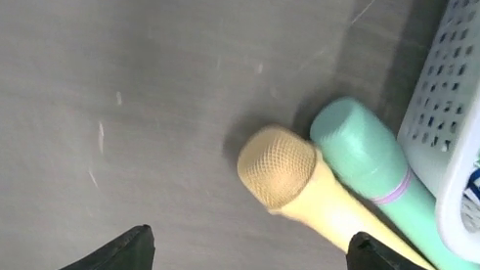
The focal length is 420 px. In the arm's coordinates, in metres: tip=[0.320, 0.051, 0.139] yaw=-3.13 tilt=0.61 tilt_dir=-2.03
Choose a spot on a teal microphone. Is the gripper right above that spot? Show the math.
Teal microphone: at (355, 142)
Where the gripper would land: (188, 147)
Gap right in the image ≈ 0.093 m
Gap up in the image ≈ 0.007 m
Image right, in the arm's axes = (cos(yaw), sin(yaw)) = (cos(-3.13), sin(-3.13)) = (-1.000, -0.012)
Image up, in the arm's axes = (-sin(yaw), cos(yaw)) = (0.012, -1.000)
Move = gap right * image right + gap up * image up = 0.093 * (-1.000, -0.012) + 0.007 * (0.012, -1.000) = (-0.093, -0.008) m
Goal = tip + move = (0.320, 0.051) + (-0.093, -0.008) = (0.227, 0.043) m
Distance to move = sqrt((-0.093)^2 + (-0.008)^2) = 0.093 m
Lined up (within 0.02 m)? 0.093 >= 0.02, so no
